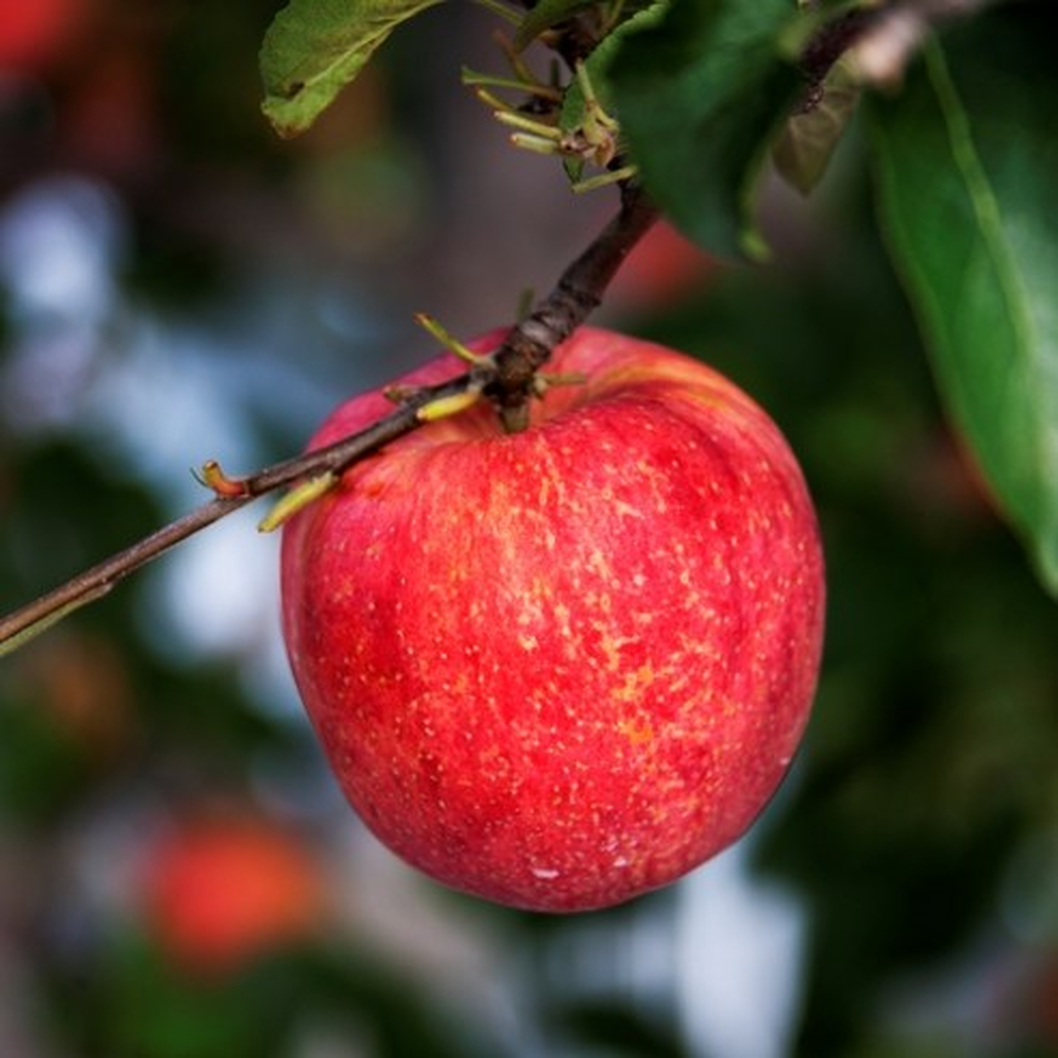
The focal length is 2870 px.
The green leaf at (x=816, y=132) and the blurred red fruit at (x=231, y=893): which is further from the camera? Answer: blurred red fruit
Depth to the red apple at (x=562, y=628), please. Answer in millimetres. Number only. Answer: 440
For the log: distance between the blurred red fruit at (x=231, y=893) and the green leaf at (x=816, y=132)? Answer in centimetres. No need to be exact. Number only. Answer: 61
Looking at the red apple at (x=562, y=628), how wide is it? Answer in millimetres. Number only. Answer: 89
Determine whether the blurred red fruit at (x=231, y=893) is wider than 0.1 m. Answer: no
